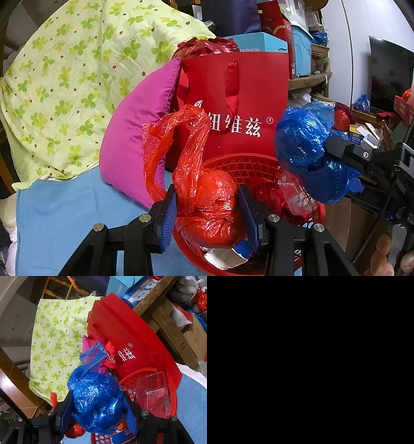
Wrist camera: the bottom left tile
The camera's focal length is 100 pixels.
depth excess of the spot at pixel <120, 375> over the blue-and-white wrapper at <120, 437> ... 26.3 centimetres.
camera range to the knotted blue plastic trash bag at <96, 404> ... 9.8 centimetres.
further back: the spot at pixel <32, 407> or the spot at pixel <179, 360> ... The spot at pixel <32, 407>.
